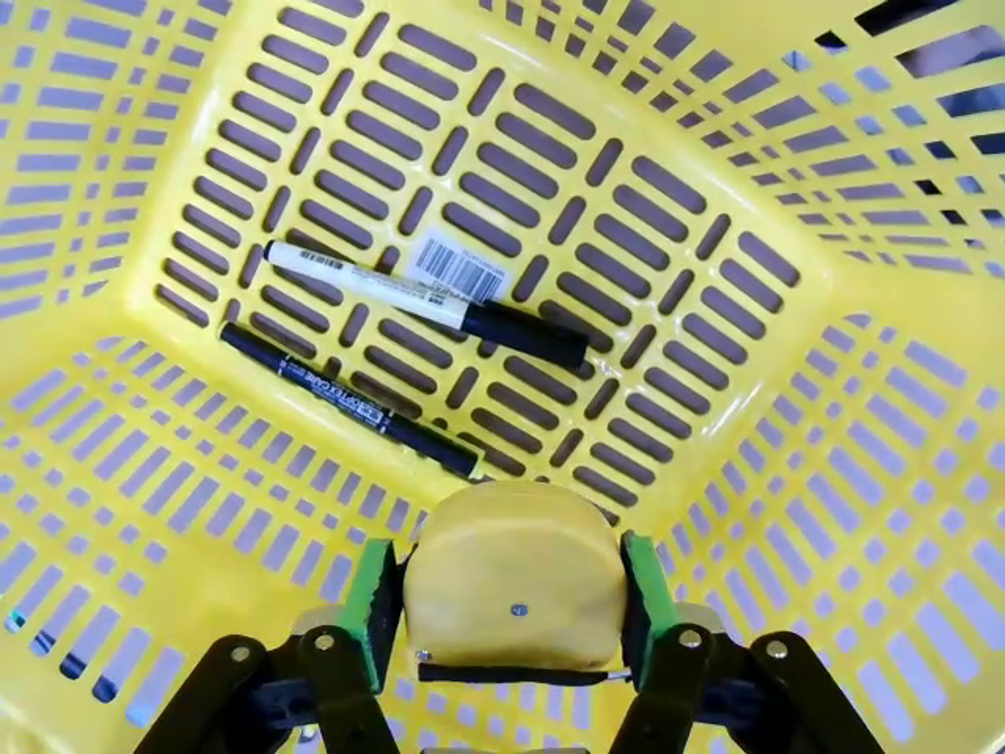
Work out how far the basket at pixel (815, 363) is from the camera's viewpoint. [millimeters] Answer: It's about 209 mm away.
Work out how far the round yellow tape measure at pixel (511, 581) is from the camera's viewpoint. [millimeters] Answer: It's about 121 mm away.
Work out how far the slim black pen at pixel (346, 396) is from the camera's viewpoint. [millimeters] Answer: It's about 238 mm away.
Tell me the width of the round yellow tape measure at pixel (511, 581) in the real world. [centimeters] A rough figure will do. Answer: I'd put it at 5 cm.
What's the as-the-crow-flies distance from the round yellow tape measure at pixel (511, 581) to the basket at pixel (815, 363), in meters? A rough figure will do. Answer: Close to 0.16 m.
